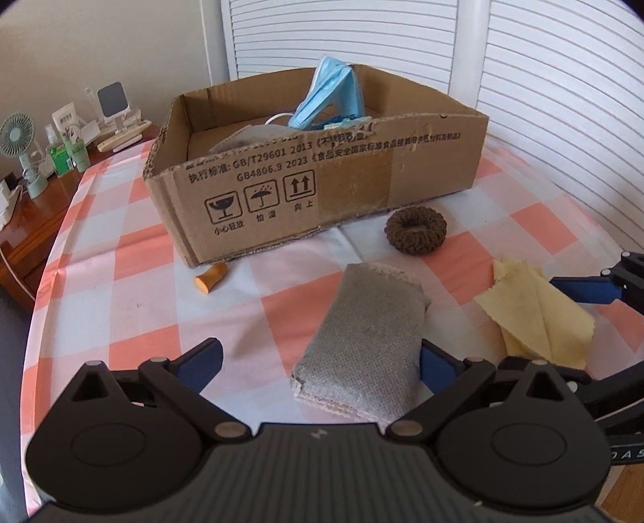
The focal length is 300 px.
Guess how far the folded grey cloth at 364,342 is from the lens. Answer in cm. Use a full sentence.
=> The range from the camera to the folded grey cloth at 364,342 is 13.5 cm.
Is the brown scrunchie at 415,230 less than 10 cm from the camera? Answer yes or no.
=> No.
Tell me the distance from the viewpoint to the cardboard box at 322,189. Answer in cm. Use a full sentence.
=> Seen from the camera, the cardboard box at 322,189 lies at a depth of 19.1 cm.
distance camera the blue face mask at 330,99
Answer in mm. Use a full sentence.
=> The blue face mask at 330,99 has a depth from the camera of 263 mm.
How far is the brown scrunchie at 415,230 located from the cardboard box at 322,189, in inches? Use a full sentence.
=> A string stretched from the brown scrunchie at 415,230 to the cardboard box at 322,189 would measure 2.9 in.
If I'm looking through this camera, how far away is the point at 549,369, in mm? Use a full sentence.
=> The z-distance from the camera to the point at 549,369 is 70 mm.
